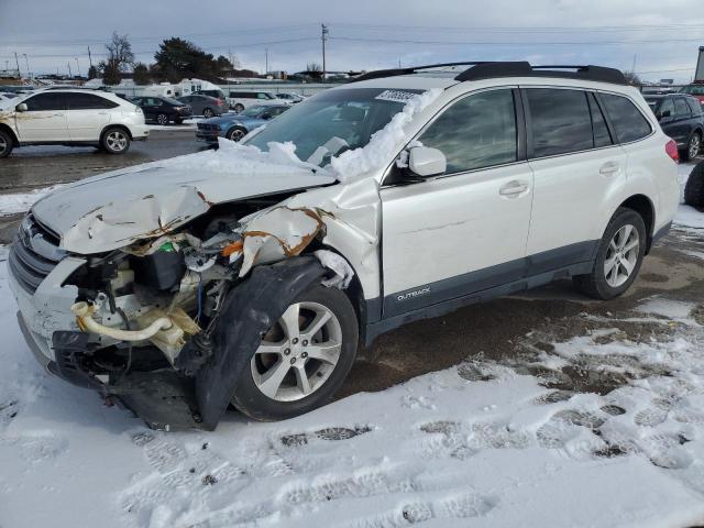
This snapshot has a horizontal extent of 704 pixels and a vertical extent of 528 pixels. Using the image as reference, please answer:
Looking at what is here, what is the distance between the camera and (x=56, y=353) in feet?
8.61

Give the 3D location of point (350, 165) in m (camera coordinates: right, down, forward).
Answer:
(-0.01, -0.56, 3.29)

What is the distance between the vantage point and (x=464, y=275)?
3709 millimetres

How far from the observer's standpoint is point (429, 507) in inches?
95.9

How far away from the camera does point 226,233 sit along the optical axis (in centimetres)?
289

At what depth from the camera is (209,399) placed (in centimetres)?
278

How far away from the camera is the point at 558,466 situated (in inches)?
106

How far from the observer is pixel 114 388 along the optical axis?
2.72 metres

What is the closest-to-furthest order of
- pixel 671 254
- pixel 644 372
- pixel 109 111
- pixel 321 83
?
1. pixel 644 372
2. pixel 671 254
3. pixel 109 111
4. pixel 321 83

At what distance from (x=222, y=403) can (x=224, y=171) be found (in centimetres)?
131

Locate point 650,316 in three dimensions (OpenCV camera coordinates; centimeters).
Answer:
(236, 41, 459)

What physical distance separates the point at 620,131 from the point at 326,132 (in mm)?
2480

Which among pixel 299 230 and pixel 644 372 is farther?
pixel 644 372

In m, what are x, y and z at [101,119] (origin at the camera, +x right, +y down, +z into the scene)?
(-6.92, -4.00, 16.03)

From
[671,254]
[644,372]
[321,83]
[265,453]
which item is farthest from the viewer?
[321,83]

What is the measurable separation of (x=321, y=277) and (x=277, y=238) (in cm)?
33

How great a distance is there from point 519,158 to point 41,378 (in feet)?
11.0

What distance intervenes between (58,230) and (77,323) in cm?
53

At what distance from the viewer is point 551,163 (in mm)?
4078

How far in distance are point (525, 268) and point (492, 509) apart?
2019 millimetres

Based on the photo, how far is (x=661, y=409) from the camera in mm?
3186

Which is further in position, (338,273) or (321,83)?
(321,83)

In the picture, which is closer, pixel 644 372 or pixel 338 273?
pixel 338 273
